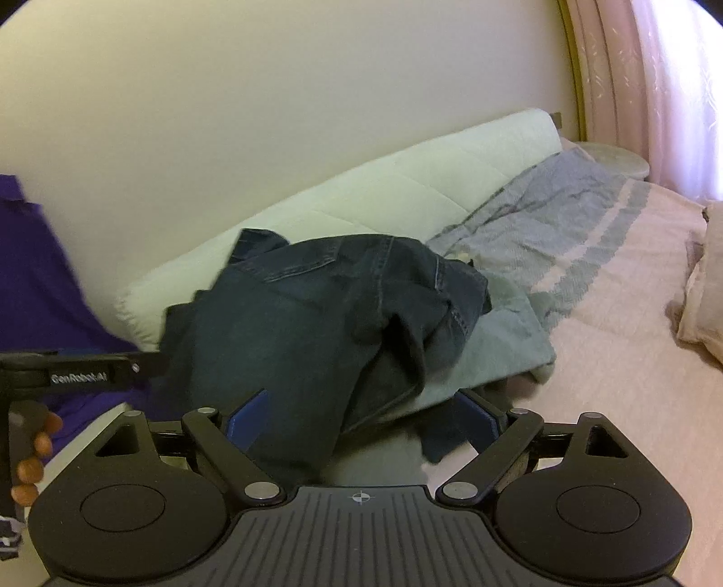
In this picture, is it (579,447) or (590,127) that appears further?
(590,127)

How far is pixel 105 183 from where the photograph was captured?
557 mm

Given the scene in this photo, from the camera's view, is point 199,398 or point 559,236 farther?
point 559,236

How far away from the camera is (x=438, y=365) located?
309 millimetres

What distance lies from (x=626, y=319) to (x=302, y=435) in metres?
0.596

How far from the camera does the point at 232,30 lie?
53.8 centimetres

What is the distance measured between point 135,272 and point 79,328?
196 mm

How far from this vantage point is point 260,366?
0.977 feet

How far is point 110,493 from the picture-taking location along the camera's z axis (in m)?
0.045

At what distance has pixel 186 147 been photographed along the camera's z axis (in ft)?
2.049

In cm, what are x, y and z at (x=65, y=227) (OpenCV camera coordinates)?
(-64.1, -17.9, 54.1)

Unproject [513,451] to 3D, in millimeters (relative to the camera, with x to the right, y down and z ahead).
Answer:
(39, 34, 68)

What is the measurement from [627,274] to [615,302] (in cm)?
10.9

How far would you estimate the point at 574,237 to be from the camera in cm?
66.3

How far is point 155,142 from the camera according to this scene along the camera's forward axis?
0.581m

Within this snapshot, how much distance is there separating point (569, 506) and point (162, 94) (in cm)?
82.9

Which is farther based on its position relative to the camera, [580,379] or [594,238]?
[594,238]

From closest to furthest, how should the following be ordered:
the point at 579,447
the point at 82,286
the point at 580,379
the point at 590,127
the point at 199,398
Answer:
the point at 579,447 < the point at 199,398 < the point at 580,379 < the point at 82,286 < the point at 590,127

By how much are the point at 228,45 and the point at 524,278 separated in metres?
0.821

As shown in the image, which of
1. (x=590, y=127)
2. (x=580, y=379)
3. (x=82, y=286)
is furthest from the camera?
(x=590, y=127)

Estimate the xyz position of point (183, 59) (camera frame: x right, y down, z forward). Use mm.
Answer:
(-365, -540, 521)

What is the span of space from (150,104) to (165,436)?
2.482 feet

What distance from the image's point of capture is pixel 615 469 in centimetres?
5.1
